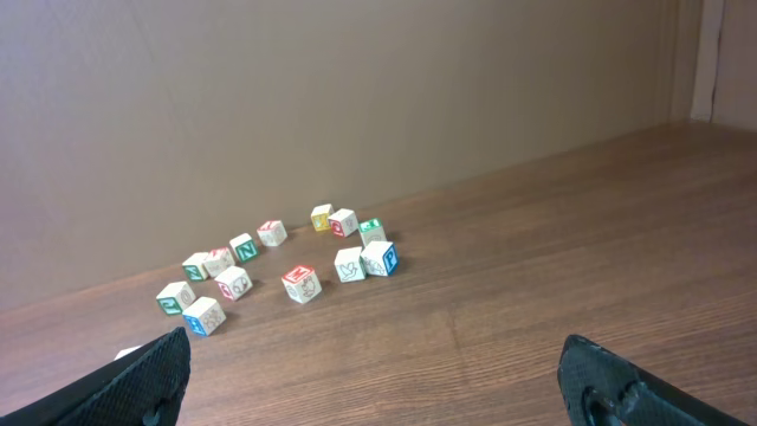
1. I'm wondering whether the airplane cube seen at (204, 314) is less wide than 9.1 cm. True or false?
true
2. Which has the larger distance to the camera, the airplane cube seen at (204, 314) or the white-and-green cube seen at (371, 228)?
the white-and-green cube
3. What's the range from the camera to the green-lettered cube seen at (174, 297) in centimeters?
about 48.8 cm
